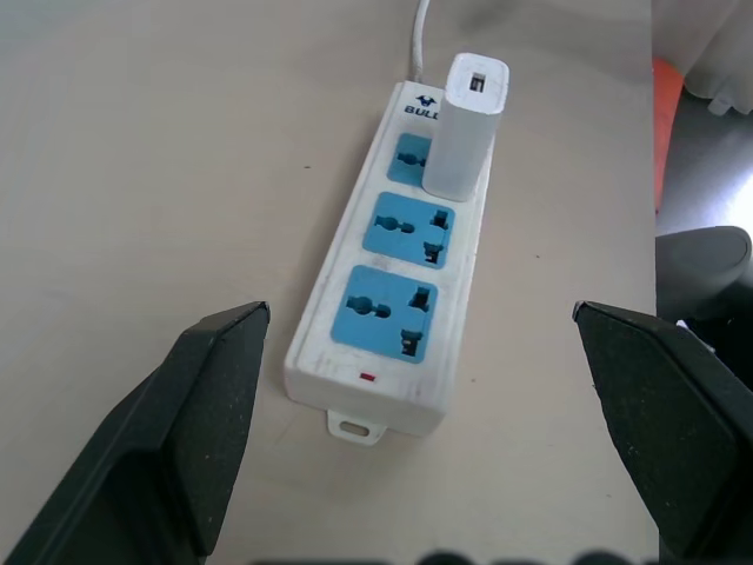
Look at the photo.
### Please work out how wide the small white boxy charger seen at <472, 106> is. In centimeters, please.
2.1 cm

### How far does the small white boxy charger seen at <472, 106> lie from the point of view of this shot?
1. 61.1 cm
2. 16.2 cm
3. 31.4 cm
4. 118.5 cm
2

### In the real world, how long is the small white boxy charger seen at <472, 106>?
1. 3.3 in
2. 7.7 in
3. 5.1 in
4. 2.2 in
4

